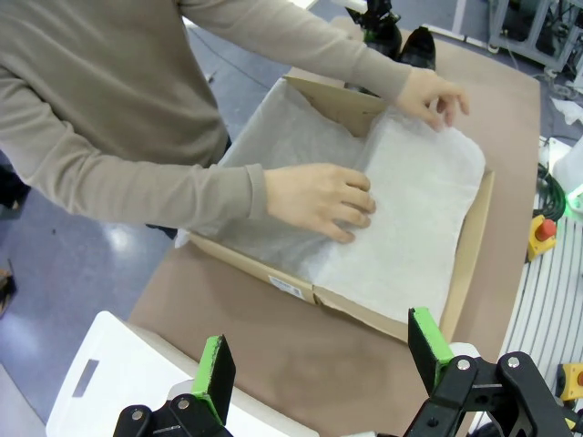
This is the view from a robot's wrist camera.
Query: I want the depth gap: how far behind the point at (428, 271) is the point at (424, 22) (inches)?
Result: 66.5 inches.
